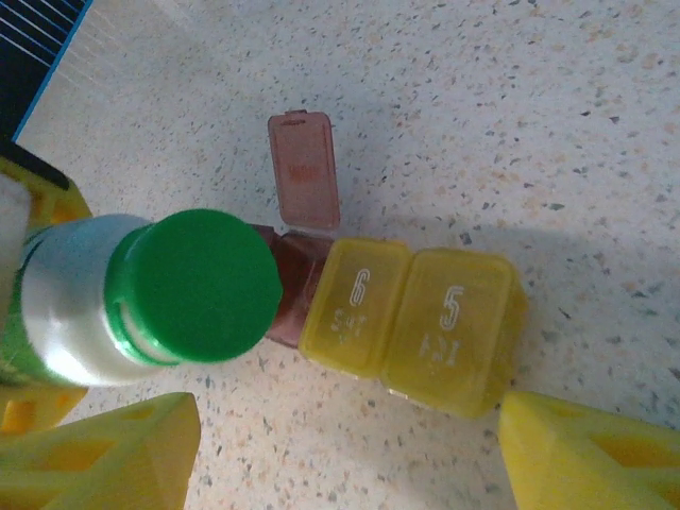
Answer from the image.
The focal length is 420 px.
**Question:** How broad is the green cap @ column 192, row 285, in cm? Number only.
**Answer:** 4.2

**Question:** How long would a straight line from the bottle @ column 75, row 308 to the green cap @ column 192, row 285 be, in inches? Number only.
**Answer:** 1.2

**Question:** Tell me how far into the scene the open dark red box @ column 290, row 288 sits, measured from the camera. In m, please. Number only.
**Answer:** 0.137

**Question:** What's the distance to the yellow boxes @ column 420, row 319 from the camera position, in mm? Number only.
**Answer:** 110

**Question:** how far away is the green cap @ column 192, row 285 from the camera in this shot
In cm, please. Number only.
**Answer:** 9.9

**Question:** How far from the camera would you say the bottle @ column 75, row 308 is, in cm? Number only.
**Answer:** 10.0

